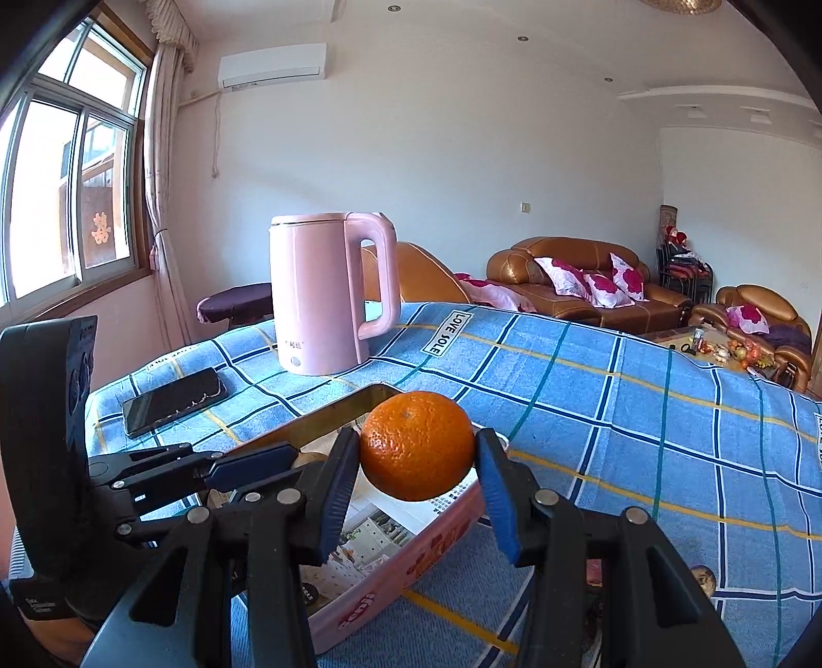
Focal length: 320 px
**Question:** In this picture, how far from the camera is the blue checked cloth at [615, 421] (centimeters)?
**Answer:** 27.6 cm.

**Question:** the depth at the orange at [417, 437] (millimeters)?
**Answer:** 108 mm.

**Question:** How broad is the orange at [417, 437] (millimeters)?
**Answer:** 42 mm.

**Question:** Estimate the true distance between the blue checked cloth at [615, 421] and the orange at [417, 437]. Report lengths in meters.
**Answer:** 0.269 m.

